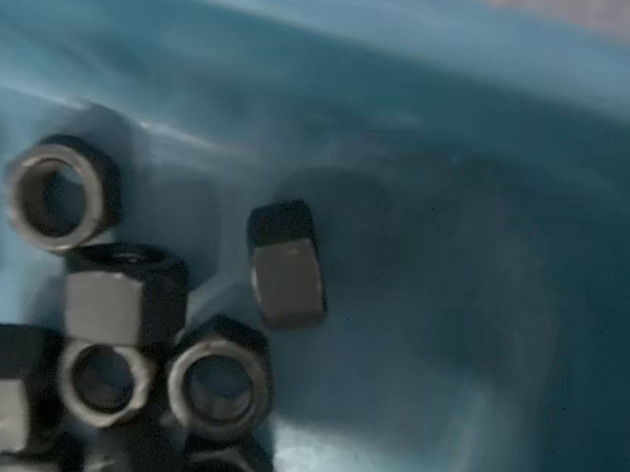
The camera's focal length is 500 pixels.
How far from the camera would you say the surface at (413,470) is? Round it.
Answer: approximately 11 cm
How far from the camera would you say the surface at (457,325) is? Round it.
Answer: approximately 11 cm
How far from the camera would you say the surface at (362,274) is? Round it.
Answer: approximately 11 cm
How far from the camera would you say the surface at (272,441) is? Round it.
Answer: approximately 11 cm
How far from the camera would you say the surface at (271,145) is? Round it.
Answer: approximately 10 cm
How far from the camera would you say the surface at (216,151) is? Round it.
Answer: approximately 10 cm
